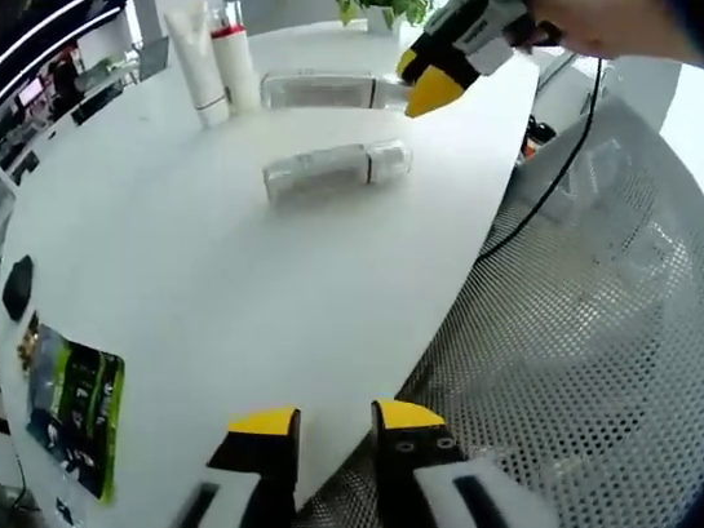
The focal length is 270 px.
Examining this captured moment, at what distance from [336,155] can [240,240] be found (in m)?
0.099

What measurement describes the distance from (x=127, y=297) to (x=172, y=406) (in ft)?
0.328

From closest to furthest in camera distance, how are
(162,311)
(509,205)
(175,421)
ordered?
(175,421), (162,311), (509,205)

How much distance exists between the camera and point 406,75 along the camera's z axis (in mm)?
186

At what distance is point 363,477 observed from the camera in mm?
111

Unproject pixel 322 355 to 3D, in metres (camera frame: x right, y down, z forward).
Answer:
(-0.017, 0.052, 0.149)

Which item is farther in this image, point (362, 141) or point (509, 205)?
point (362, 141)

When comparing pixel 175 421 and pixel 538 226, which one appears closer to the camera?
pixel 175 421

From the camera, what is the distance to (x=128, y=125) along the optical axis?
1.178ft

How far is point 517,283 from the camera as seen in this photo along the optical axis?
177 millimetres

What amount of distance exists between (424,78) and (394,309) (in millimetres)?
162

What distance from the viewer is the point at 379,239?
0.196 metres

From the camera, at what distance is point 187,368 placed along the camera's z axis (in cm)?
13.8

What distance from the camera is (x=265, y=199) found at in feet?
0.711

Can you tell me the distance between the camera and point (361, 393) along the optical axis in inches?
5.41

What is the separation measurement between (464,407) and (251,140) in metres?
0.319

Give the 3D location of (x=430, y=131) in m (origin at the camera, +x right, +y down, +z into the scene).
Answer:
(0.096, -0.161, 0.292)

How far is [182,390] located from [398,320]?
0.141 m

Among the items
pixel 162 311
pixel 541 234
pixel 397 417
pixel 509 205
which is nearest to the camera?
pixel 397 417

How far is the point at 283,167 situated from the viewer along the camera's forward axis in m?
0.193

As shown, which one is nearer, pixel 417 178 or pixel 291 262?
pixel 291 262

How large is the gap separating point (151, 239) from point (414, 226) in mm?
223

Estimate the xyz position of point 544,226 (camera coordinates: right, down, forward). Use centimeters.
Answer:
(16.8, -3.5, 19.3)
